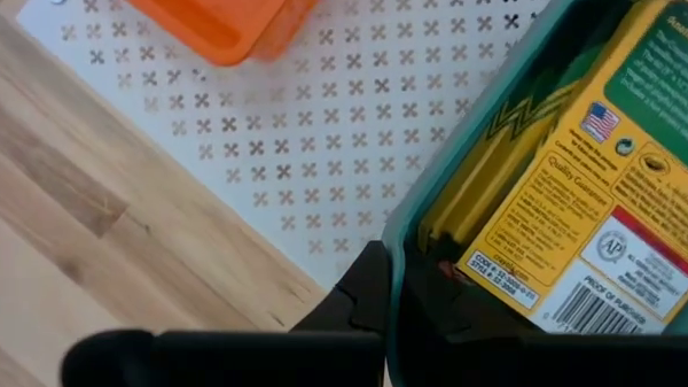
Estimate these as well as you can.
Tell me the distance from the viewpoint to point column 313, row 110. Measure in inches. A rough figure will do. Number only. 6
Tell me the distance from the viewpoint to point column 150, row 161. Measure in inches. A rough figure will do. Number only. 12
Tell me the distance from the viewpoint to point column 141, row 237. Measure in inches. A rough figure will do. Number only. 12
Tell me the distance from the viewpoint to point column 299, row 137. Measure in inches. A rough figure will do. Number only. 7
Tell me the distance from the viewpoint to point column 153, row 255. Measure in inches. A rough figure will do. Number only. 12
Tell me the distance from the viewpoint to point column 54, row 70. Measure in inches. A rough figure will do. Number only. 12
